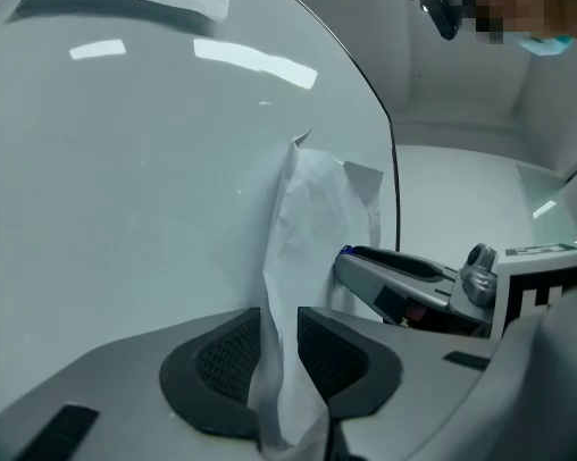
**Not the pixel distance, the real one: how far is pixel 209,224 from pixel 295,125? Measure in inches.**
The distance is about 4.8 inches.

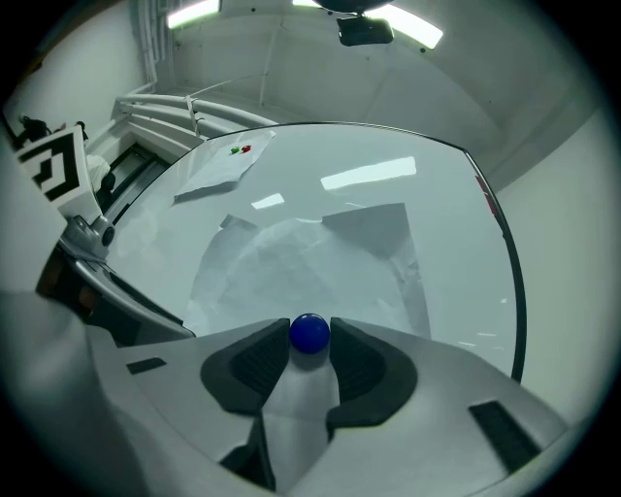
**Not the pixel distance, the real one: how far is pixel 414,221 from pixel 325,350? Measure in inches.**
The distance is about 6.1 inches.

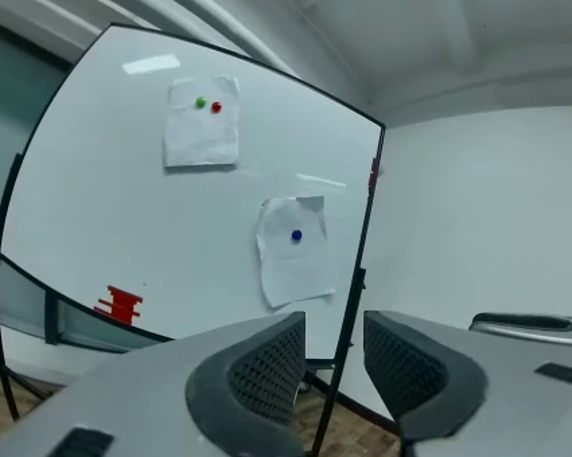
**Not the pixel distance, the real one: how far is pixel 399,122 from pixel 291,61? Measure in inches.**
The distance is about 51.3 inches.

